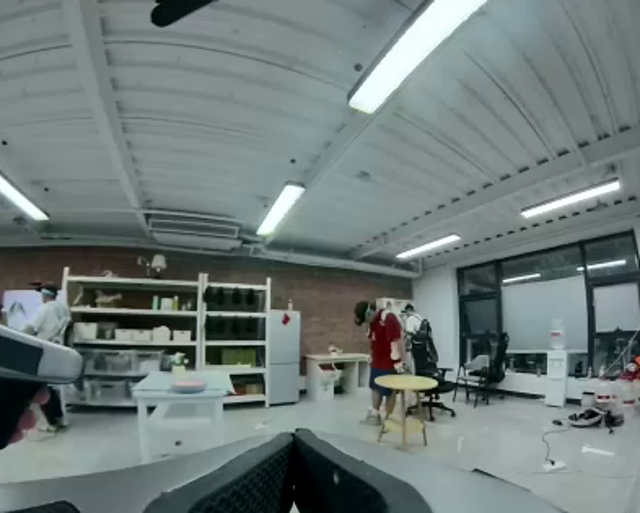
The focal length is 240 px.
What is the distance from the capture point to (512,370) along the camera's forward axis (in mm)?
3421

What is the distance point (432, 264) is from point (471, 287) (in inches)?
38.40

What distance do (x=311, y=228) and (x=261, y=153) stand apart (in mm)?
1926

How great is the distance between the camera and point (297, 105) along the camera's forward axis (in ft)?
6.14

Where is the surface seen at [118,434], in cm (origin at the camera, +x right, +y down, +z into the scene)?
(-208.0, 173.1, 158.5)

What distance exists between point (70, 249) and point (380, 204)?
4.64m

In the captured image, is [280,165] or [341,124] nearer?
[341,124]

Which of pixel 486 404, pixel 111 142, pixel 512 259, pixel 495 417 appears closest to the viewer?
pixel 111 142

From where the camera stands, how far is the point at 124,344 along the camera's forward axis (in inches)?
96.79

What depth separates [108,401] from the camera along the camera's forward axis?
6.552 feet

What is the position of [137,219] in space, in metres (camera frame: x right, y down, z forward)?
(-2.512, -0.640, 2.966)

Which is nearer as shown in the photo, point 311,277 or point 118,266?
point 118,266

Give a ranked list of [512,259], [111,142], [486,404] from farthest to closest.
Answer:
[512,259] → [486,404] → [111,142]

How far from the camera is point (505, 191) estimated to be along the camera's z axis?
8.474ft

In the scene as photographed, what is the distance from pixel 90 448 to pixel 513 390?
227.14 inches

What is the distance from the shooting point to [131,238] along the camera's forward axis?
3261mm

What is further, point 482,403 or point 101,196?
point 482,403

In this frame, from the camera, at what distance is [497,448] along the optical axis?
1.67m

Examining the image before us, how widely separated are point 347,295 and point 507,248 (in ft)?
10.26

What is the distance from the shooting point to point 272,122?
6.682 ft

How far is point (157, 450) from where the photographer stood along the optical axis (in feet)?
4.75

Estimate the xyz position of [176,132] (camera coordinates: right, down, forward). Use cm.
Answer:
(-123.0, -116.7, 195.8)

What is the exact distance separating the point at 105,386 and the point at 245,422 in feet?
6.16
